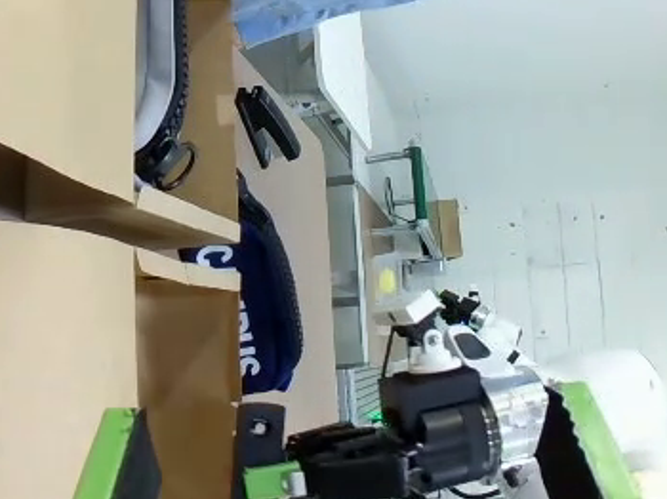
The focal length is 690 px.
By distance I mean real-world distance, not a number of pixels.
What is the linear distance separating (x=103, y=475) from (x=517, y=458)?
1.443 feet

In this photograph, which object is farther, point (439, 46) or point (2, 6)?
point (439, 46)

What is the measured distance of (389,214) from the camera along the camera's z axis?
2.52m

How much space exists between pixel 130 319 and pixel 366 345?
1708 mm

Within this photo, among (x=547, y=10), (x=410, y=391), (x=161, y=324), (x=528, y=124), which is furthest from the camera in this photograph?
(x=528, y=124)

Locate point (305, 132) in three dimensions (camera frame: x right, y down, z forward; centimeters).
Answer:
(-4.7, -20.2, 118.2)

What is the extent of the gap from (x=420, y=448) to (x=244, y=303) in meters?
0.30

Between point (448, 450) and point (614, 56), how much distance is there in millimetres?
3215

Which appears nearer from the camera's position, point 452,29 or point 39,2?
point 39,2

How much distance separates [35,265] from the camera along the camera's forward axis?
1.026ft

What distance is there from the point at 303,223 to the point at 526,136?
2775 mm

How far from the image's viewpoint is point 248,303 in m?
0.72

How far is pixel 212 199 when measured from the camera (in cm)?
59.1

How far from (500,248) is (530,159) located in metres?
0.51

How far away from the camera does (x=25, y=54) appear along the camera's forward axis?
0.28m

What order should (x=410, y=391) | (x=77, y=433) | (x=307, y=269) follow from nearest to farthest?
(x=77, y=433) < (x=410, y=391) < (x=307, y=269)

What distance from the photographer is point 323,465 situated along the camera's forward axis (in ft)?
1.40

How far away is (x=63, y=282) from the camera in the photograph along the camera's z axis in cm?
33.0

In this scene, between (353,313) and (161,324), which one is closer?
(161,324)

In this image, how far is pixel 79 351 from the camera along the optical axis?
339mm

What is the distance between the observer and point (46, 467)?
30.4 cm

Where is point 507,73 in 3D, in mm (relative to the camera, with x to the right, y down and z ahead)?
(895, -896, 3383)

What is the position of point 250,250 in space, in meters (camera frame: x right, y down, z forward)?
(-0.086, 0.001, 0.715)
